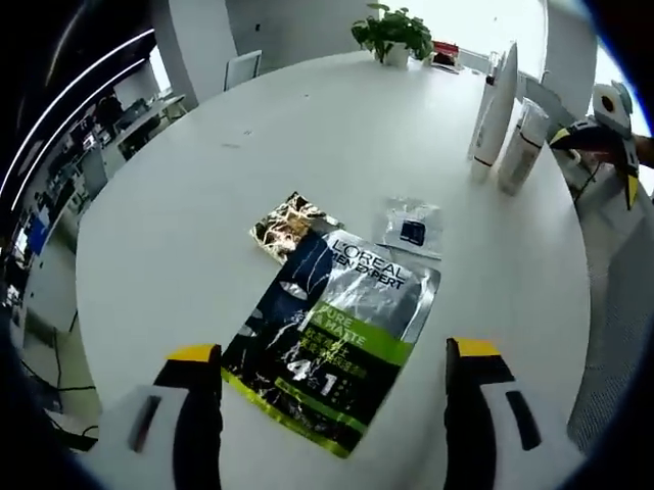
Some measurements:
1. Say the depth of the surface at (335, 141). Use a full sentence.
Measured from the camera, the surface at (335, 141) is 288 mm away.
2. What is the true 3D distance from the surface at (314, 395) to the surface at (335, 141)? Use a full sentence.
The segment joining the surface at (314, 395) and the surface at (335, 141) has a length of 303 mm.
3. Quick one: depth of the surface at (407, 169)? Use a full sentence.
The range from the camera to the surface at (407, 169) is 240 mm.
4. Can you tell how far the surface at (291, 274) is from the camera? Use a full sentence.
From the viewpoint of this photo, the surface at (291, 274) is 172 mm away.
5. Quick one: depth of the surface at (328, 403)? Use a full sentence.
From the lens, the surface at (328, 403) is about 116 mm away.
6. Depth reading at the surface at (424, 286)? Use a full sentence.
The surface at (424, 286) has a depth from the camera of 159 mm.
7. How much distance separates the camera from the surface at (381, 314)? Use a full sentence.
The distance from the camera to the surface at (381, 314) is 148 mm.
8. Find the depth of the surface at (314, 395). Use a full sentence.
Measured from the camera, the surface at (314, 395) is 120 mm away.
